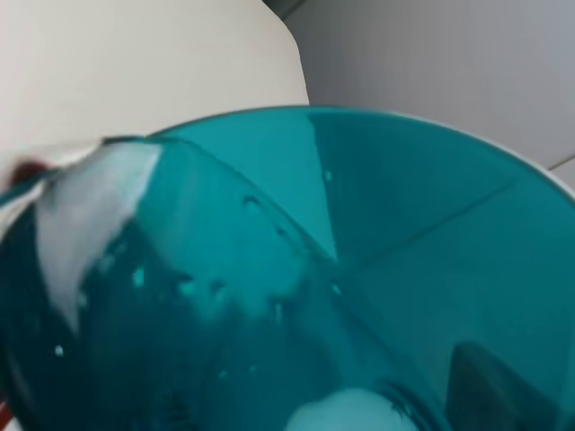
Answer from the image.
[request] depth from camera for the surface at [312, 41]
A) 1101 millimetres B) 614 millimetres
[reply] B) 614 millimetres
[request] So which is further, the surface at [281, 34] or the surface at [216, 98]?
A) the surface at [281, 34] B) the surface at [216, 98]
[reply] A) the surface at [281, 34]
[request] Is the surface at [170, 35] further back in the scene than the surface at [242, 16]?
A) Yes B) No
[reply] B) No
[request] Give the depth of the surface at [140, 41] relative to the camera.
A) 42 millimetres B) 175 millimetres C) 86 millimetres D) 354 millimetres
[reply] D) 354 millimetres
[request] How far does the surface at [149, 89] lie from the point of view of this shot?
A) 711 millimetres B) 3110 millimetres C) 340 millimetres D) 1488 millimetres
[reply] C) 340 millimetres
